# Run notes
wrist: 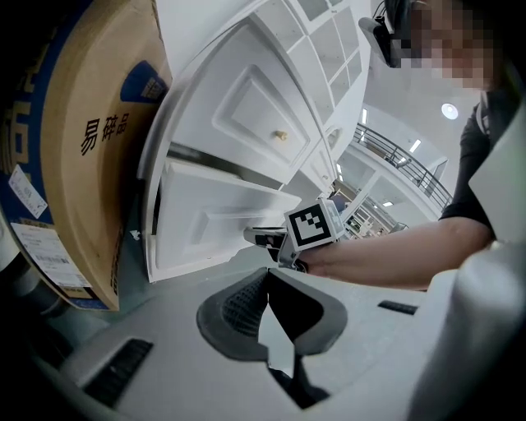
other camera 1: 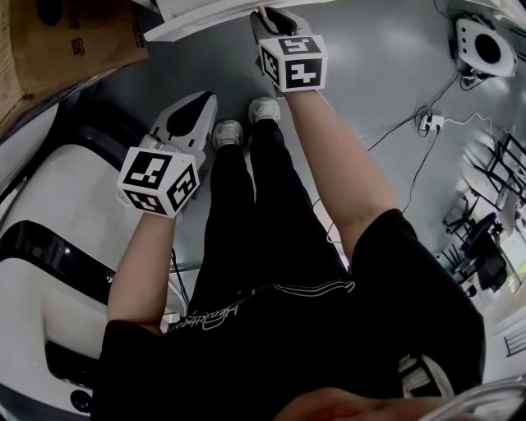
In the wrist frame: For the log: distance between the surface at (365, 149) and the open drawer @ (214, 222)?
My estimate is 4.883 m.
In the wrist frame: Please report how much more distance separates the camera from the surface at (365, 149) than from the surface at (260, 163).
Close to 2.844 m.
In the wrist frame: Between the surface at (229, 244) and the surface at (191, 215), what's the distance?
0.152 m
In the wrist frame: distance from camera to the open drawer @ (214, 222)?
The camera is 0.212 m from the open drawer @ (214, 222).
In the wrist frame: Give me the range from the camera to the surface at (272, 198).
Depth: 0.284 m.
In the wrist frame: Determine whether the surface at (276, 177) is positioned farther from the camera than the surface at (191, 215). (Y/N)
Y.
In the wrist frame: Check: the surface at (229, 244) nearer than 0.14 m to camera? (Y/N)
N.
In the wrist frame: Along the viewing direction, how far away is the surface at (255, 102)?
0.180 m.
